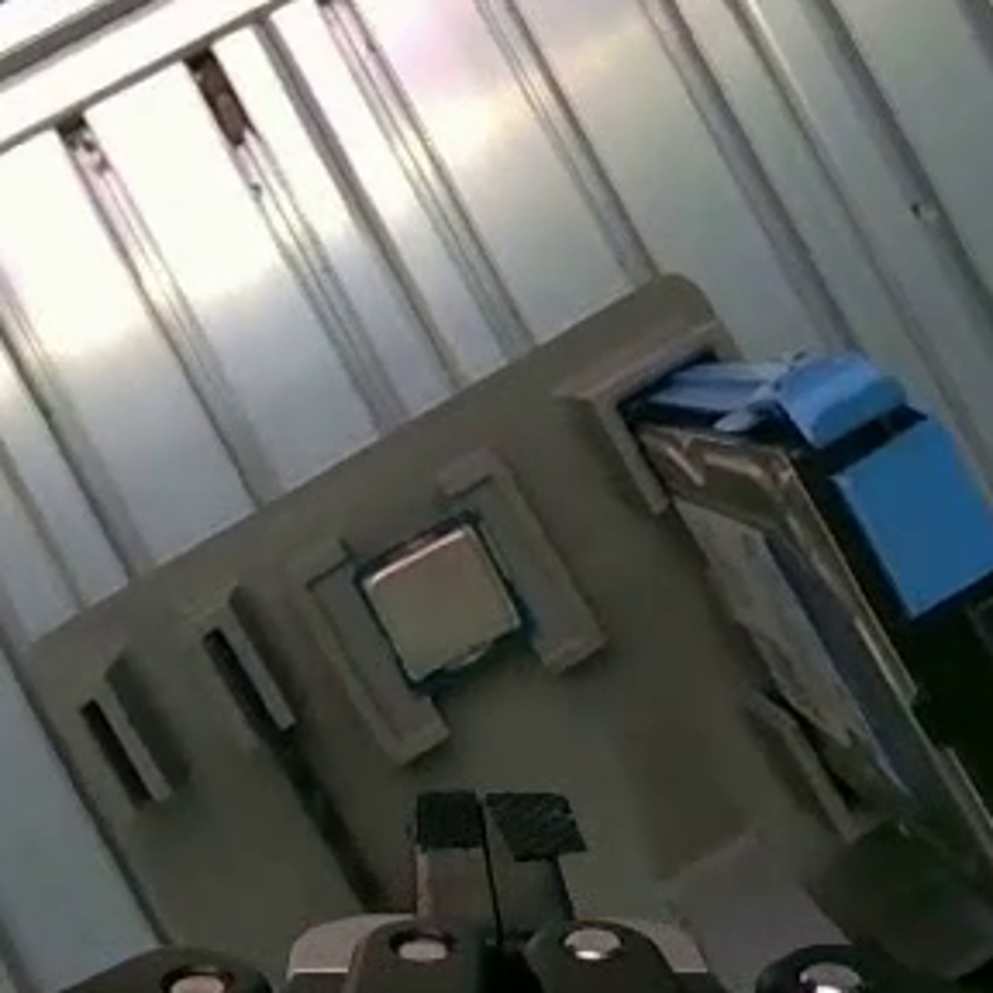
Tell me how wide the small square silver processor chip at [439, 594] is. It's about 0.034 m across.
